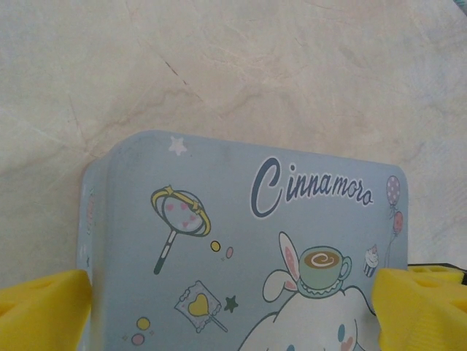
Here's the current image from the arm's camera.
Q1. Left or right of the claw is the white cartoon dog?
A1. Right

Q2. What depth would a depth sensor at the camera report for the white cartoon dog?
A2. 12.8 cm

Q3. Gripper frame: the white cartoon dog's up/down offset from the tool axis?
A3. Down 4.1 cm

